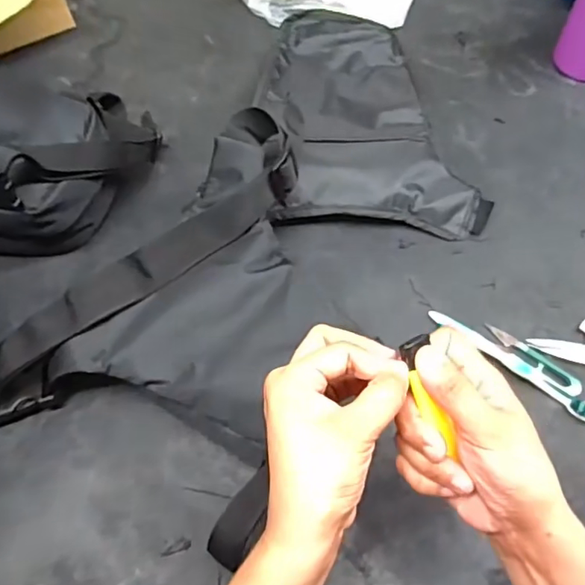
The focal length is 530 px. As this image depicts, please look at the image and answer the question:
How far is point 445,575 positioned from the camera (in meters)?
0.40

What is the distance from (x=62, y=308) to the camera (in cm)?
45.7

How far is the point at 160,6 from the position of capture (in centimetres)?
76.1

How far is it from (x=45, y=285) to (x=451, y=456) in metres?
0.44

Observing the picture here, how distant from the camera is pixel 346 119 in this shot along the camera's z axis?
23.90 inches

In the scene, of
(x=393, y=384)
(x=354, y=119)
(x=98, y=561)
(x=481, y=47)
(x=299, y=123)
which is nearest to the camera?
(x=393, y=384)

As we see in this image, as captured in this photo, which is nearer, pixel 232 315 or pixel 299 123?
pixel 232 315

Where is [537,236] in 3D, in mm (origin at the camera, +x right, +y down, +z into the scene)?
(269, -59, 548)

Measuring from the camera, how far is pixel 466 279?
1.740 ft

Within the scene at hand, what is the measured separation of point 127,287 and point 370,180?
0.26 m

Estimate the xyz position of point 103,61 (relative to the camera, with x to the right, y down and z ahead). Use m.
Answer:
(-0.230, -0.287, 0.712)

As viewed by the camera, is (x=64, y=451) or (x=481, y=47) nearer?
(x=64, y=451)

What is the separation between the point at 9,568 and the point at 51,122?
383 mm

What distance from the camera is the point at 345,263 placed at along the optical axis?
54.2 cm

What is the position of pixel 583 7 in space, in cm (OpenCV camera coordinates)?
(34.1, -32.7, 59.4)

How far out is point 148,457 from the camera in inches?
18.25

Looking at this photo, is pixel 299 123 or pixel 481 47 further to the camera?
pixel 481 47

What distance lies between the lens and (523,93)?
642 mm

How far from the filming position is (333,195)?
0.55 m

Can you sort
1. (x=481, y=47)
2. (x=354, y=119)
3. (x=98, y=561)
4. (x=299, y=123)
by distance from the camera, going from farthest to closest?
(x=481, y=47) > (x=354, y=119) > (x=299, y=123) > (x=98, y=561)

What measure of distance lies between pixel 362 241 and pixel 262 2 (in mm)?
391

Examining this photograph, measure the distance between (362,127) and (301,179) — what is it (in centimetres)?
10.8

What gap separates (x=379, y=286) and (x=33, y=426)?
1.126 feet
